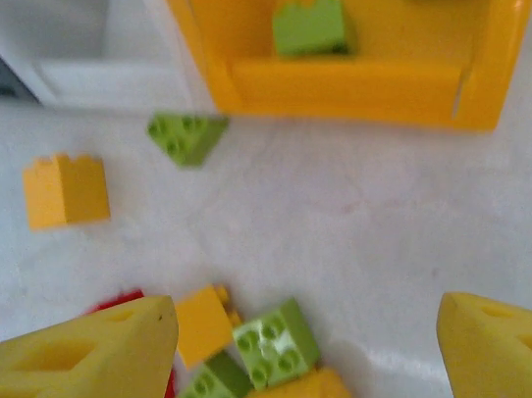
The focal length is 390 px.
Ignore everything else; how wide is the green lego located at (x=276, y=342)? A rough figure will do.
4 centimetres.
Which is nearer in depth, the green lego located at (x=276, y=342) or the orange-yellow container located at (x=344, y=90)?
The orange-yellow container.
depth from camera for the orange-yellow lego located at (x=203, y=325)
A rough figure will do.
20 centimetres.
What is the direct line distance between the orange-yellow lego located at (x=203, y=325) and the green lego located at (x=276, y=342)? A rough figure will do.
4 centimetres.
